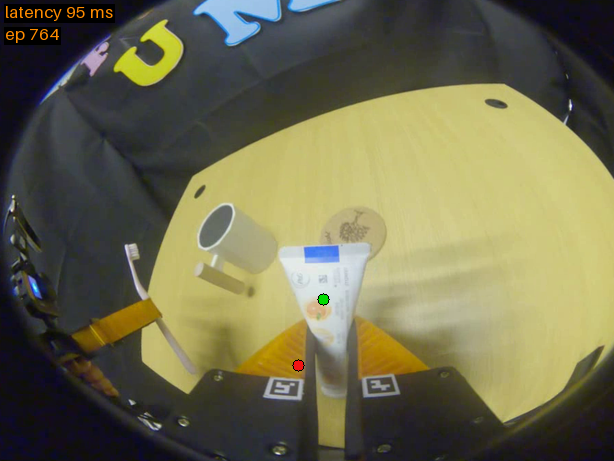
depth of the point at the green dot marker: 4 inches
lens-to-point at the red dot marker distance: 3 inches
